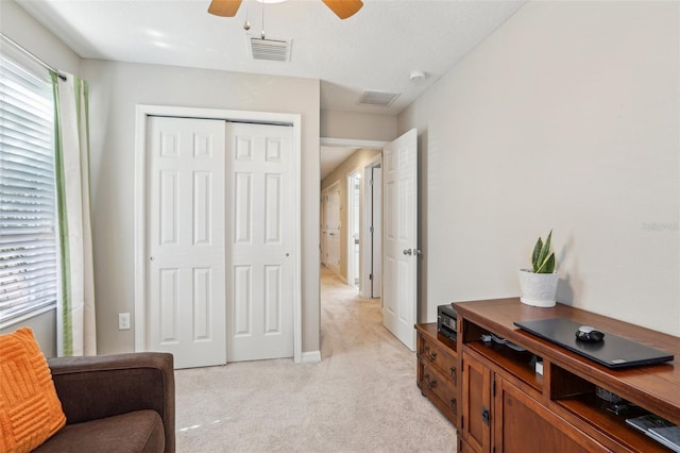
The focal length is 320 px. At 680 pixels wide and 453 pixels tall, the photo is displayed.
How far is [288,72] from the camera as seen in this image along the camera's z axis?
260 centimetres

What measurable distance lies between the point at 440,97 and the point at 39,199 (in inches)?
116

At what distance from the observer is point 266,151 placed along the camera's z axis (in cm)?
270

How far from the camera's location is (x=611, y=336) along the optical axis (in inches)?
41.4

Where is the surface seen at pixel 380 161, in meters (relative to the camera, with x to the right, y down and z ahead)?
(0.54, -0.86, 4.19)

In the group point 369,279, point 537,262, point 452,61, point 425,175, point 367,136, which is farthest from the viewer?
point 369,279

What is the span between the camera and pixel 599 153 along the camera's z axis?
1377 mm

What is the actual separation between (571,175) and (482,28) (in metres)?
1.12

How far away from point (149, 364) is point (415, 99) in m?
2.97

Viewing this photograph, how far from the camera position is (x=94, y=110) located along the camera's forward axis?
241 centimetres

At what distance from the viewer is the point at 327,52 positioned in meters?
2.27

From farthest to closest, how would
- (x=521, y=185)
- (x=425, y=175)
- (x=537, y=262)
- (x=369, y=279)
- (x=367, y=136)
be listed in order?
(x=369, y=279) → (x=367, y=136) → (x=425, y=175) → (x=521, y=185) → (x=537, y=262)

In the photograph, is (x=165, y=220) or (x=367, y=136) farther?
(x=367, y=136)

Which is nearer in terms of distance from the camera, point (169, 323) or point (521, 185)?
point (521, 185)

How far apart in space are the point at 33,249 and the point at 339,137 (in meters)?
2.62

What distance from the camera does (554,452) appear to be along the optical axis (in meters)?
1.01

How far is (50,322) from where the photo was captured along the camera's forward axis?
2047 millimetres

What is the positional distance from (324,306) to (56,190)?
3192mm

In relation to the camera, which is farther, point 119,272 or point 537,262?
point 119,272

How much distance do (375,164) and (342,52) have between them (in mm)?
2435

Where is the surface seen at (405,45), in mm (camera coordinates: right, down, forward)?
(445, -1235, 2178)

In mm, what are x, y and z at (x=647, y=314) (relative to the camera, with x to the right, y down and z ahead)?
(1151, 328, 1195)

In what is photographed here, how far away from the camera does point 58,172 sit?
6.74ft
